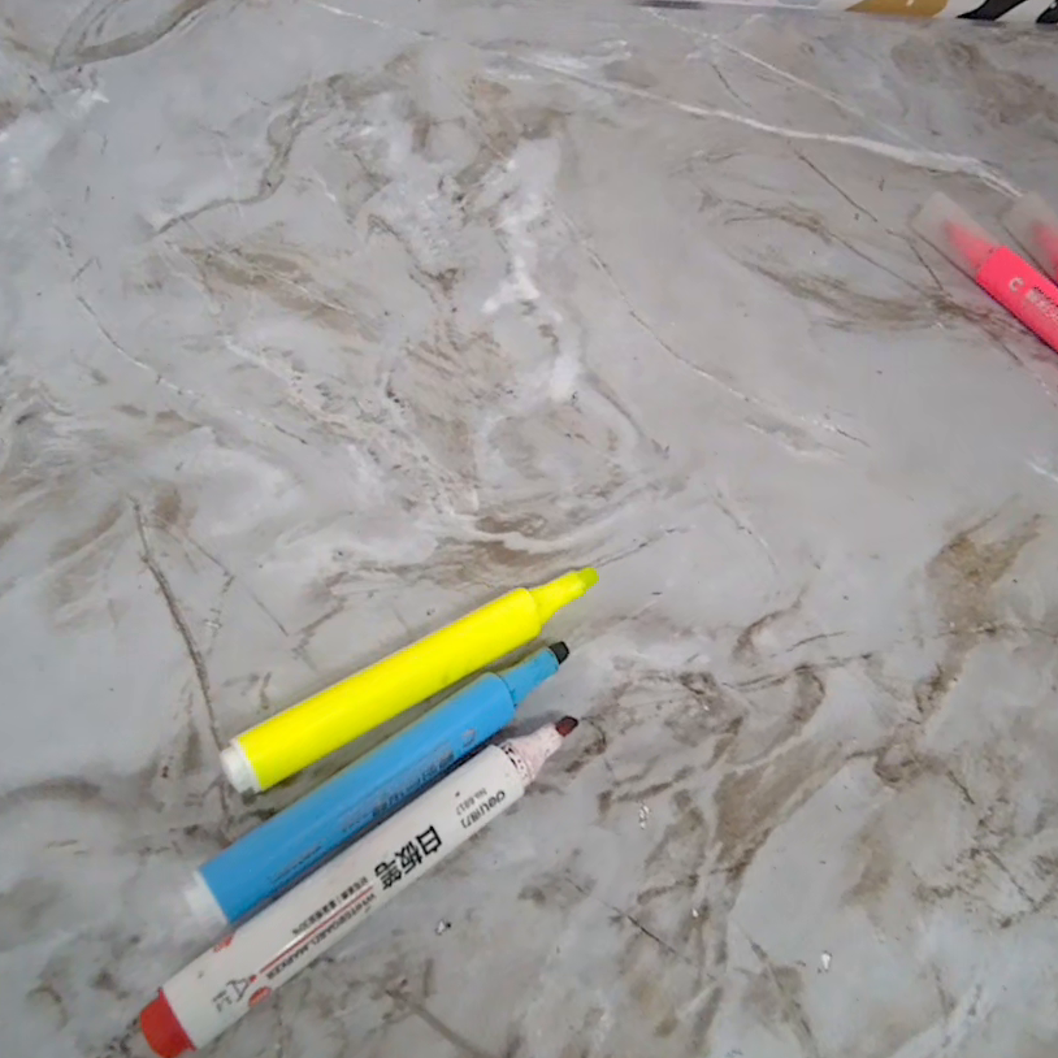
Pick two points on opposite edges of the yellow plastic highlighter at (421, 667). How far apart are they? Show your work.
Physical span ≈ 12.2 cm
Edge pixels: (226, 777), (594, 571)
Span in pixels = √((594 - 226)² + (777 - 571)²) = 422 px
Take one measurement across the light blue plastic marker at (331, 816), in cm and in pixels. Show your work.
Physical span ≈ 11.9 cm
Edge pixels: (196, 910), (567, 652)
Span in pixels = √((567 - 196)² + (910 - 652)²) = 452 px
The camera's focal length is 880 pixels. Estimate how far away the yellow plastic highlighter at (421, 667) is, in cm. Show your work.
Distance from the camera = focal length × physical span / span in pixels = 880 × 12.2 / 422 = 25.4 cm
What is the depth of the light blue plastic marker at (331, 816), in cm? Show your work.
Distance from the camera = focal length × physical span / span in pixels = 880 × 11.9 / 452 = 23.2 cm
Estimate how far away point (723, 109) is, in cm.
40.8
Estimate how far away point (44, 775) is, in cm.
23.4
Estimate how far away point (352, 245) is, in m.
0.339
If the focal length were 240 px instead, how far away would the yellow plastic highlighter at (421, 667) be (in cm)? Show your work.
Distance from the camera = focal length × physical span / span in pixels = 240 × 12.2 / 422 = 6.9 cm
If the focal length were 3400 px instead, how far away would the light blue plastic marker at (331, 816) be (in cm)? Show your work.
Distance from the camera = focal length × physical span / span in pixels = 3400 × 11.9 / 452 = 89.5 cm
